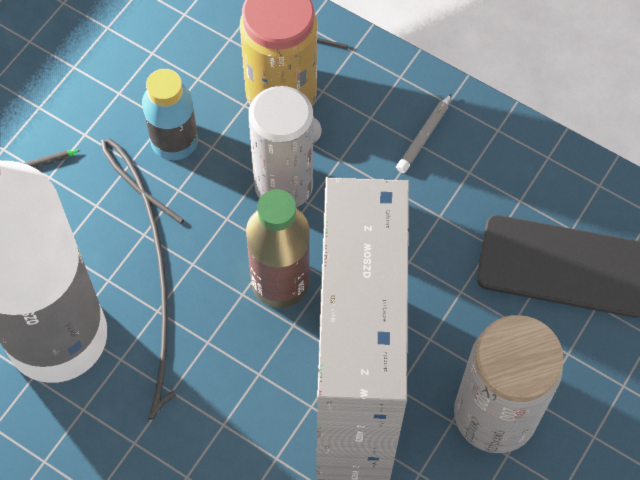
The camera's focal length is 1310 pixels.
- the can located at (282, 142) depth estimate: 106.9 cm.
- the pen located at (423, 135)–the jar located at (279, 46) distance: 17.6 cm.
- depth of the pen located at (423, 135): 120.9 cm.
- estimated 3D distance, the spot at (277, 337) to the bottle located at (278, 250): 11.6 cm.
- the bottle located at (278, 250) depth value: 104.6 cm.
